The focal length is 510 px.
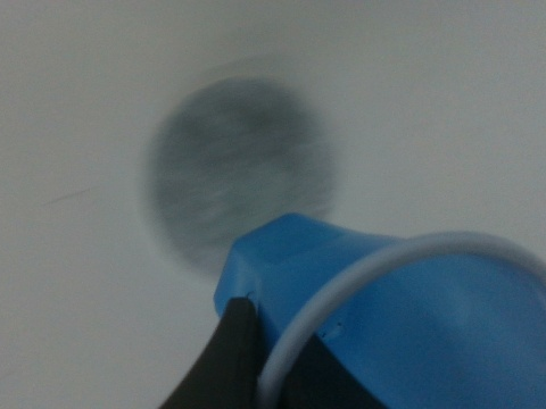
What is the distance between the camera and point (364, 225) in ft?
0.814

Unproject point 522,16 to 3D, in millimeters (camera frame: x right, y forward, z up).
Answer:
(131, 279, 99)

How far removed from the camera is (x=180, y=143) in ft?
0.704

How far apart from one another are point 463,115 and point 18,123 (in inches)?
8.19

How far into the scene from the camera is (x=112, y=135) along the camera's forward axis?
0.210 metres

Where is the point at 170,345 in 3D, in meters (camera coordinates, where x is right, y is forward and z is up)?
(-0.044, 0.218, -0.061)

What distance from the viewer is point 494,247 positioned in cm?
27.2

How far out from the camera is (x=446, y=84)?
263 millimetres

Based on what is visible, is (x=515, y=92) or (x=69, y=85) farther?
(x=515, y=92)

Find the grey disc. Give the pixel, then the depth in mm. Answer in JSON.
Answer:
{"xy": [240, 170], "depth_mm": 222}

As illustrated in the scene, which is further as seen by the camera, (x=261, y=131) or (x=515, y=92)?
(x=515, y=92)

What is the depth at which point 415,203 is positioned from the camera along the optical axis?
25.8 centimetres

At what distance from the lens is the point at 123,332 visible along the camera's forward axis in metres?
0.212

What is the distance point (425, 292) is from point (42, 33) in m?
0.177

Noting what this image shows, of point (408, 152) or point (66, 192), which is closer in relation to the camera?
point (66, 192)

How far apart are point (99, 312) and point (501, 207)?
20.5cm

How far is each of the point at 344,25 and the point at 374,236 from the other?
3.98 inches

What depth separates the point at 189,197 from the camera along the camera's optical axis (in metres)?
0.216
